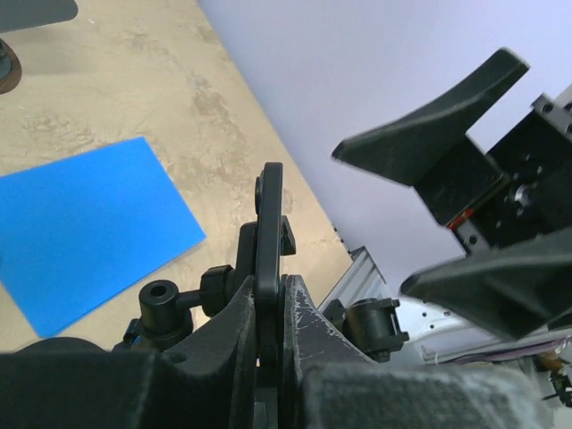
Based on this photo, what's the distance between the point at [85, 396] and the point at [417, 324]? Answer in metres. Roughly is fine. 0.54 metres.
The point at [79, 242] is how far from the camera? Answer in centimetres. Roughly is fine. 42 centimetres.
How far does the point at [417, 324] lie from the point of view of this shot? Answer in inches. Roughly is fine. 20 inches.
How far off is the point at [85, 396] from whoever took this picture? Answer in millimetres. 32 millimetres.
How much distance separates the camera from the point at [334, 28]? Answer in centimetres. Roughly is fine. 74 centimetres.
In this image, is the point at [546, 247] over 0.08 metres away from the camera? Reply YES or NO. YES.
